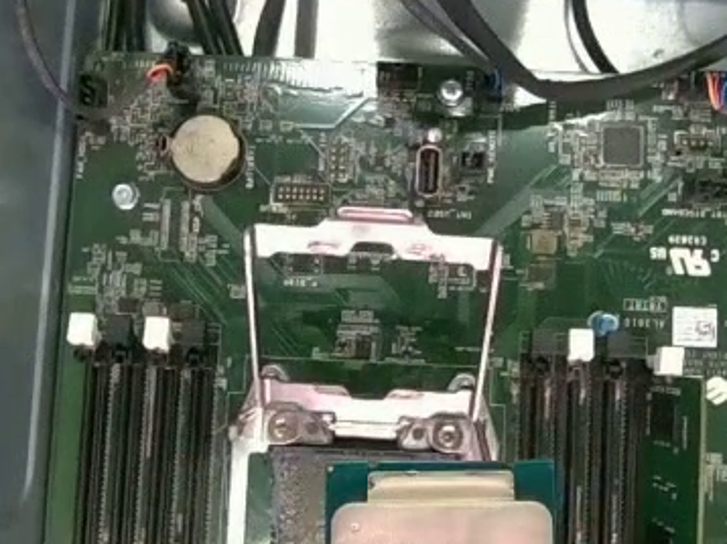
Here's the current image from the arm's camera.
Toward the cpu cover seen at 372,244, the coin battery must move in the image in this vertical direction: down.
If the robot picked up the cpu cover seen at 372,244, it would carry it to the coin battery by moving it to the left in the frame.
